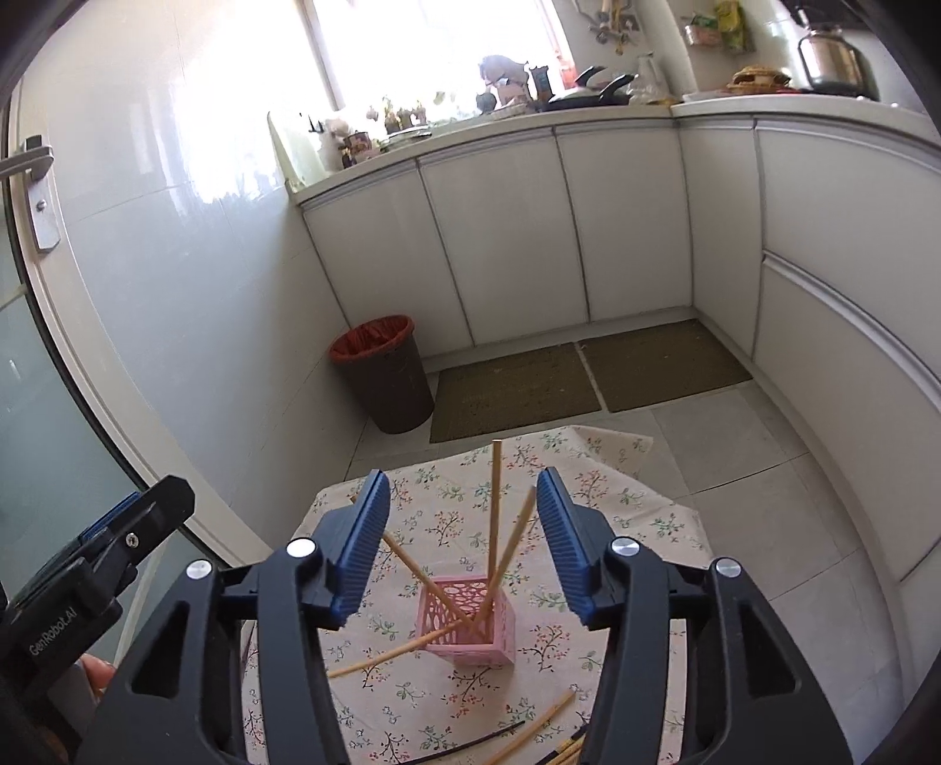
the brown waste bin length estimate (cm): 36.7
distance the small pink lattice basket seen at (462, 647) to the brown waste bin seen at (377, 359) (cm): 79.5
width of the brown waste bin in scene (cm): 22.4
